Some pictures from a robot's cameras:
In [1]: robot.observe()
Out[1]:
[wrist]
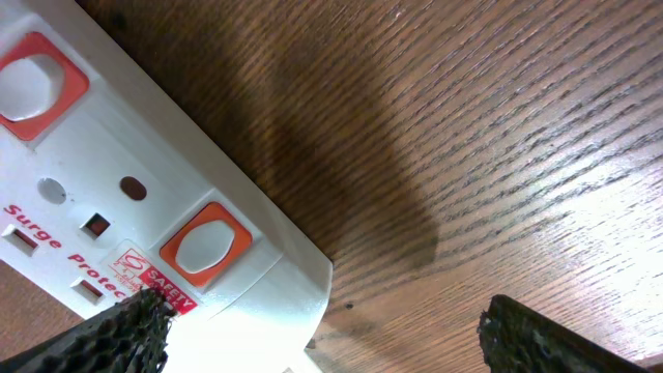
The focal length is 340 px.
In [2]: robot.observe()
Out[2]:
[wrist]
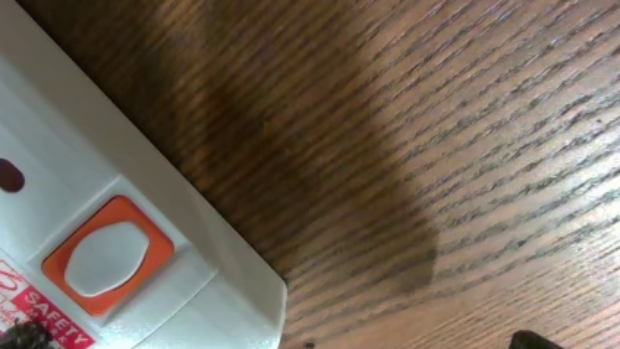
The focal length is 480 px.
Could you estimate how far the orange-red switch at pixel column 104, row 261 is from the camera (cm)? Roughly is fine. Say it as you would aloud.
Nine centimetres
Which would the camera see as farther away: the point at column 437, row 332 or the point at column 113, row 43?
The point at column 437, row 332
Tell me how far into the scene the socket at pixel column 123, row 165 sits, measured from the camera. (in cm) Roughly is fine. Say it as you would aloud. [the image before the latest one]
Eight centimetres
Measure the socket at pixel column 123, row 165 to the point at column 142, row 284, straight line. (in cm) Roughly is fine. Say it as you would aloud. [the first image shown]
Four centimetres
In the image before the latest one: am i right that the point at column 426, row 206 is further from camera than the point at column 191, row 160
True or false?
True
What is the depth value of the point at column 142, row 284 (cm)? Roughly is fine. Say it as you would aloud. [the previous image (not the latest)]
Nine centimetres
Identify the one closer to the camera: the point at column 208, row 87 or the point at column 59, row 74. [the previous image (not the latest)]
The point at column 59, row 74
